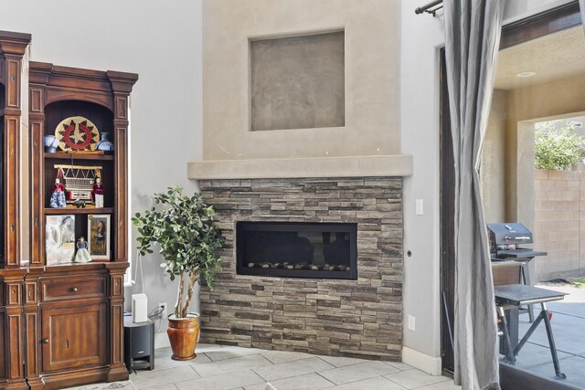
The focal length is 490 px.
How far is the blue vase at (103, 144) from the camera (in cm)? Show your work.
Edge pixels: (104, 131), (104, 153)
True size: about 16.4 cm
Size in the image = 153 - 131 = 22 px
Depth = focal length * true size / size in the image = 490 * 16.4 / 22 = 365.3 cm
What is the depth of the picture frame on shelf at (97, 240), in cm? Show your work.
Edge pixels: (99, 214), (98, 261)
True size: about 35.1 cm
Size in the image = sqrt((99 - 98)^2 + (261 - 214)^2) = 47 px
Depth = focal length * true size / size in the image = 490 * 35.1 / 47 = 365.9 cm
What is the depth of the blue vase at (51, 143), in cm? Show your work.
Edge pixels: (51, 134), (51, 153)
True size: about 13.1 cm
Size in the image = 153 - 134 = 19 px
Depth = focal length * true size / size in the image = 490 * 13.1 / 19 = 337.8 cm
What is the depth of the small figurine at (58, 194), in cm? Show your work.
Edge pixels: (58, 177), (57, 208)
True size: about 22.2 cm
Size in the image = sqrt((58 - 57)^2 + (208 - 177)^2) = 31 px
Depth = focal length * true size / size in the image = 490 * 22.2 / 31 = 350.9 cm
